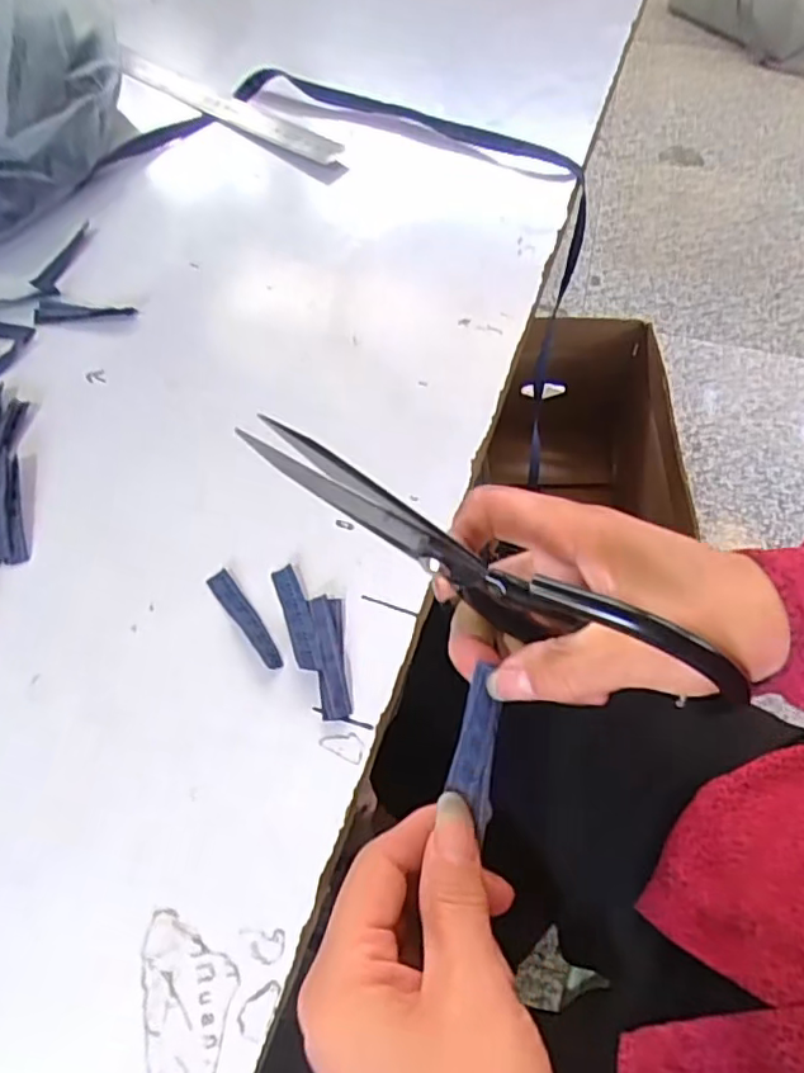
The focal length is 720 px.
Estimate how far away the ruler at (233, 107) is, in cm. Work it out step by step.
Opposite edges: (120, 62), (339, 159)
Real size ≈ 18.0 cm
Apparent size = √((339 − 120)² + (159 − 62)²) = 240 px
Depth = focal length × real size ÷ apparent size = 720 × 18.0 ÷ 240 = 54.0 cm
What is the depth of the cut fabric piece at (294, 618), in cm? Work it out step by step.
Opposite edges: (282, 567), (313, 671)
Real size ≈ 4.9 cm
Apparent size = √((313 − 282)² + (671 − 567)²) = 109 px
Depth = focal length × real size ÷ apparent size = 720 × 4.9 ÷ 109 = 32.4 cm
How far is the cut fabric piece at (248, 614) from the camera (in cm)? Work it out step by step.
Opposite edges: (214, 574), (279, 669)
Real size ≈ 5.2 cm
Apparent size = √((279 − 214)² + (669 − 574)²) = 115 px
Depth = focal length × real size ÷ apparent size = 720 × 5.2 ÷ 115 = 32.6 cm
